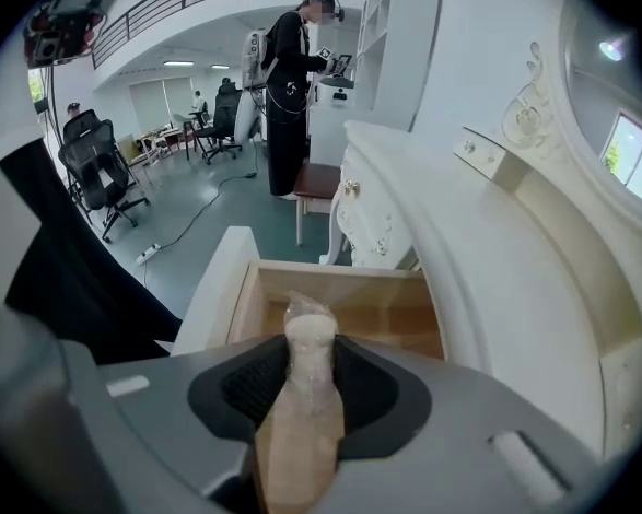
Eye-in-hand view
> For this image, is point (177, 215) less than 780 millimetres away from the camera?
Nope.
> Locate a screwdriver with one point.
Can't see any screwdriver.
> Say whether point (249, 150) is located less than 4900 millimetres from the camera that shot this.
Yep.
> Locate the open drawer with one point.
(394, 311)
